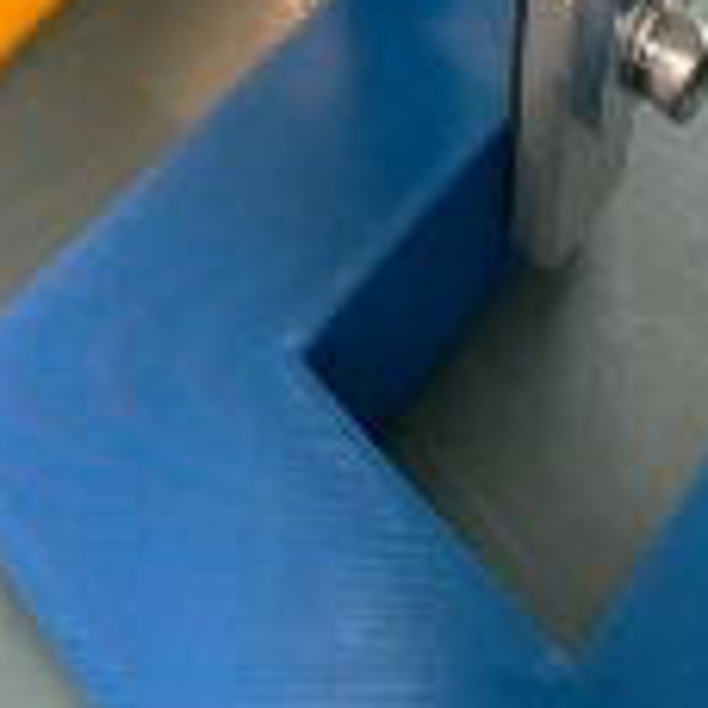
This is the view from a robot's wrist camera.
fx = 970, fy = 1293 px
Which is at a greater distance from the camera, pixel (301,617) or pixel (406,102)?
Pixel (406,102) lies farther out.

What's the depth of pixel (3,276) in this frame?
It's about 15.6 cm away.

Estimate how far from the lens pixel (369,263) is.
The camera is 12.9 cm from pixel (369,263).

So is pixel (586,630) further from the camera than 20 cm, would you say? (Y/N)
N

